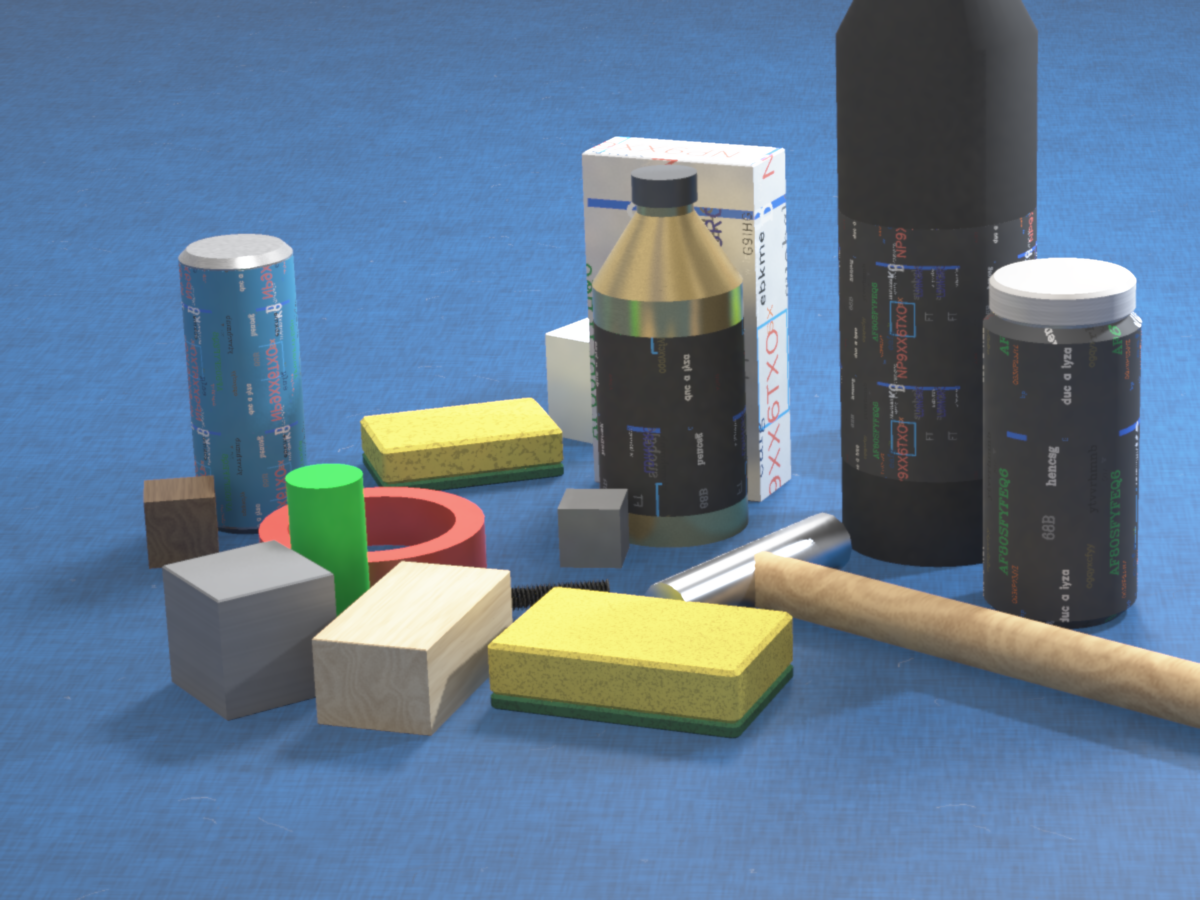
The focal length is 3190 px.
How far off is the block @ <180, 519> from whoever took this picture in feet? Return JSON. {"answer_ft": 4.8}
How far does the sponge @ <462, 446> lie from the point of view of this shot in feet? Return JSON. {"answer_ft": 5.1}
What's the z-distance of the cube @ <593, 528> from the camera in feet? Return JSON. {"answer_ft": 4.7}
